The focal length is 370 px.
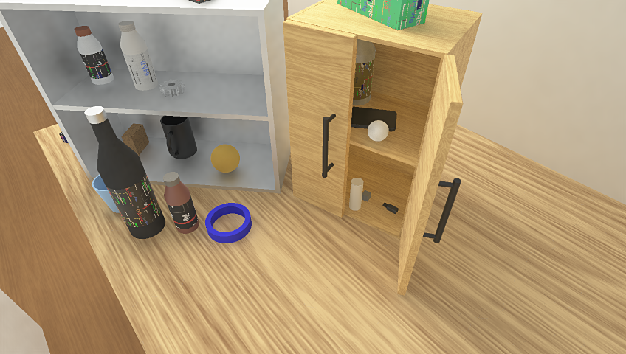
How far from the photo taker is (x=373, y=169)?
959 mm

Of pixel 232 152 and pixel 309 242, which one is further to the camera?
pixel 232 152

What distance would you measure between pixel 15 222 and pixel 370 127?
211.0 centimetres

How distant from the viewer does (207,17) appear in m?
0.816

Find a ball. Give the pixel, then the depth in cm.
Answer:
(225, 158), 89.6 cm

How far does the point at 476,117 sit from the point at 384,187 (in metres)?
0.394

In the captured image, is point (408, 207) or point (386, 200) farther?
point (386, 200)

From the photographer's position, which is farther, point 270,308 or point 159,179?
point 159,179

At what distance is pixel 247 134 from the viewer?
1.022m

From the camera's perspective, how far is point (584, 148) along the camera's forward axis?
88.2 centimetres

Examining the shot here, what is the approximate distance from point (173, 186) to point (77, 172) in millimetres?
417

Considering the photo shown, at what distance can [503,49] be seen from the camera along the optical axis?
92.2 centimetres

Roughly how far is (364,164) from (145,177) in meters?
0.530

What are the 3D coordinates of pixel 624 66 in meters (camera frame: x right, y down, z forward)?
(0.643, -0.228, 0.755)

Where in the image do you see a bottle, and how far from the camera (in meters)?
[137,57], 0.792 meters

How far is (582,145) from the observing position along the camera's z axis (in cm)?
88.2

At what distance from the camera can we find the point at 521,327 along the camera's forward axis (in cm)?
64.6

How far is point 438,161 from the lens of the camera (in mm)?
475

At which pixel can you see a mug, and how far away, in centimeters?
(179, 136), 94.2 centimeters

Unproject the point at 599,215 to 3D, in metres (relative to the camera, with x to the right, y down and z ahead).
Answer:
(0.658, 0.089, 0.842)
